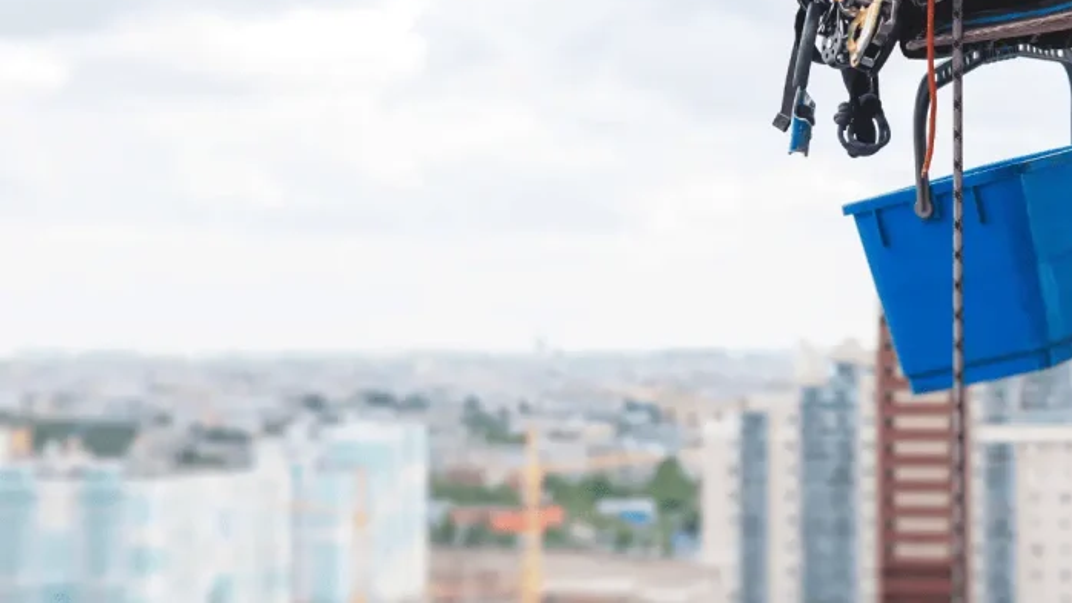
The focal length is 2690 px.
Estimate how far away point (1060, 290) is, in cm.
318.0
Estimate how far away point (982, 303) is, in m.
3.156
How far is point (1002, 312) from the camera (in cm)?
316.3
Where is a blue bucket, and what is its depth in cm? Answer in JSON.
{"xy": [1017, 261], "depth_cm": 313.4}
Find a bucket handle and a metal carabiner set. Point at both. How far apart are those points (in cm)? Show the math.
Bucket handle: pixel (974, 63), depth ≈ 324.8 cm
Metal carabiner set: pixel (856, 8), depth ≈ 311.1 cm
Gap across the image ≈ 15.1 cm
Depth gap = 324.8 - 311.1 = 13.7 cm
Straight-line distance = √(gap across the image² + depth gap²) = √(15.1² + 13.7²) = 20.4 cm
